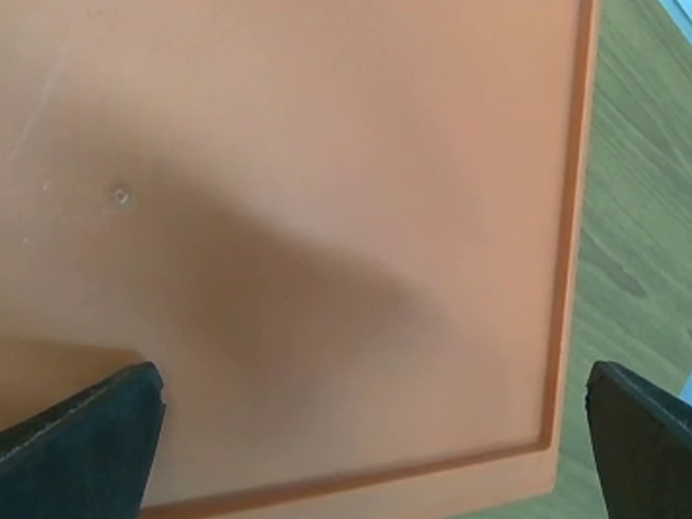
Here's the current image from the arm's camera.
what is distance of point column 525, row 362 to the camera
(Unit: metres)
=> Estimated at 0.200 m.
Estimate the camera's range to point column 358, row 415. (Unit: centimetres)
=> Around 17.9 cm.
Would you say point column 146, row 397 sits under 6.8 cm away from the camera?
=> no
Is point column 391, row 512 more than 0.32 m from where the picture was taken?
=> no
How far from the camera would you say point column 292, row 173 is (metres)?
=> Roughly 0.163 m.
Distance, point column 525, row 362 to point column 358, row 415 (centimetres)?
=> Around 5.1 cm.
